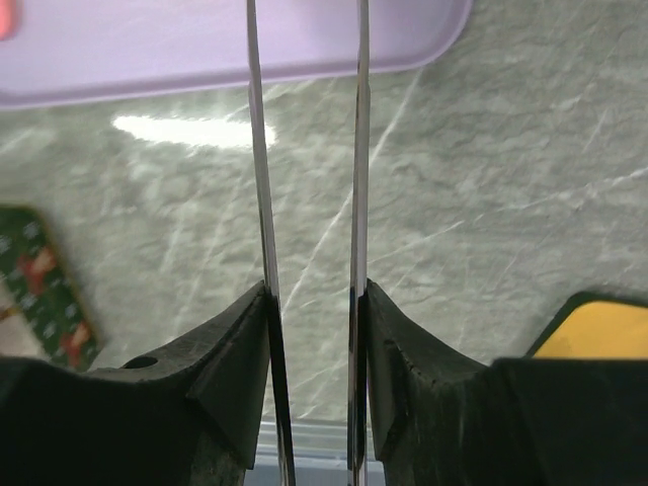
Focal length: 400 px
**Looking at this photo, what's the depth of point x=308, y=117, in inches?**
10.1 inches, roughly.

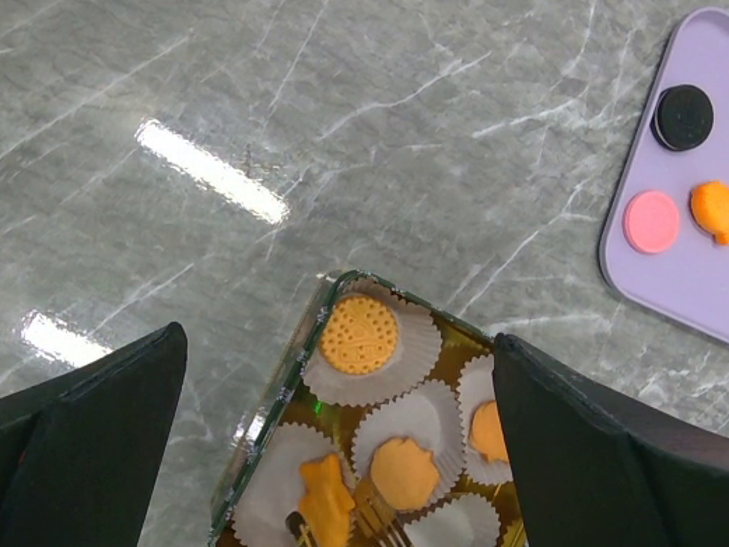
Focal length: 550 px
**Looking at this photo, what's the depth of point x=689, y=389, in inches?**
16.2 inches, roughly.

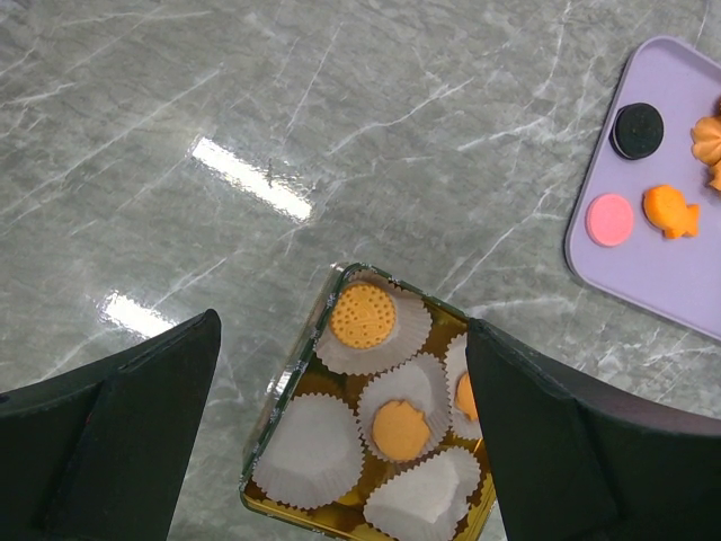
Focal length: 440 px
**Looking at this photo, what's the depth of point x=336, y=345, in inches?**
12.4 inches, roughly.

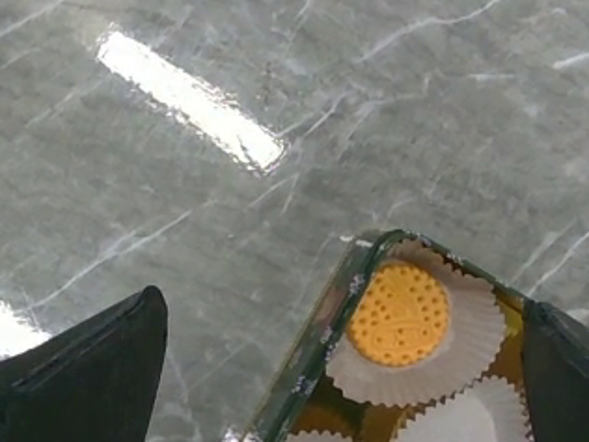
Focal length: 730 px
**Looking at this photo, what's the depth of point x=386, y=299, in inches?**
13.0 inches, roughly.

